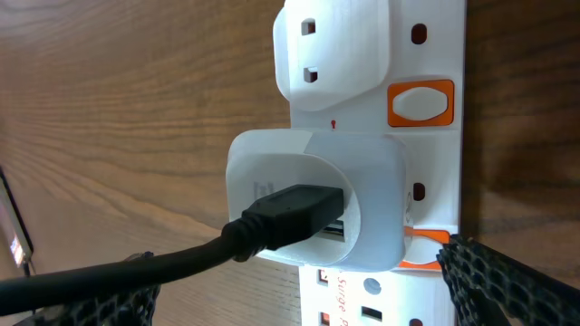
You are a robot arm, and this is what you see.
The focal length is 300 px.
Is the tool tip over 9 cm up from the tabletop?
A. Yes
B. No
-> B
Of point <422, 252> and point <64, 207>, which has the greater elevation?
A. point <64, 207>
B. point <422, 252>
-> B
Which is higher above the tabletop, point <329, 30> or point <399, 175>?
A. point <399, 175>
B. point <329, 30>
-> A
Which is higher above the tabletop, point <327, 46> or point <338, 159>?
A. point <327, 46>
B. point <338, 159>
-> B
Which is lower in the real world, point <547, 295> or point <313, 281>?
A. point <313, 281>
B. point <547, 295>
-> A
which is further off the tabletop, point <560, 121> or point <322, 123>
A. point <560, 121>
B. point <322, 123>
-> B
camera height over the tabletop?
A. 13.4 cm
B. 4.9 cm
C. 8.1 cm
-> A
